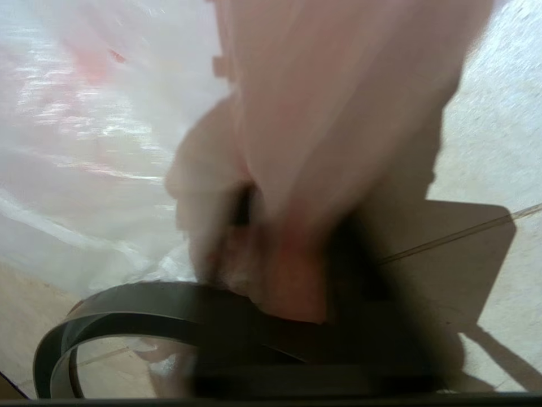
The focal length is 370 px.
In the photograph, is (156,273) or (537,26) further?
(156,273)

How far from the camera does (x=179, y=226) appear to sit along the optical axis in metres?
0.18

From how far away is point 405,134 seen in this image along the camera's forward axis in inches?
5.62

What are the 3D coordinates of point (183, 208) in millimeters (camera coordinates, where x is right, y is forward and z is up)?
(-43, 176, -2)

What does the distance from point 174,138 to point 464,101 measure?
0.12 meters

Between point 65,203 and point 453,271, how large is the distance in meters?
0.19

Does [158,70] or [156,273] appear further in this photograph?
[156,273]

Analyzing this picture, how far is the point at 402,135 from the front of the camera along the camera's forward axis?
143mm

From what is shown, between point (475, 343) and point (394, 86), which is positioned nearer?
point (394, 86)

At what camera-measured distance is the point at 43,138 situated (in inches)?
6.87

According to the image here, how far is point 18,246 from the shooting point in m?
0.22

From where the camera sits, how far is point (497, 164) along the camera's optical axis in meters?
0.15

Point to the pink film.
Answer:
[58,141]

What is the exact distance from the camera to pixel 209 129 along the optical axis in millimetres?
155

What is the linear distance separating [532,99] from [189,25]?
0.418ft

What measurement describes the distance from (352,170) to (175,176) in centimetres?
8.0

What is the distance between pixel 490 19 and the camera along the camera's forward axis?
12.8 centimetres

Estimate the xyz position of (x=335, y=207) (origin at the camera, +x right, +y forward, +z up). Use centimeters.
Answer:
(2.6, 15.2, -0.1)
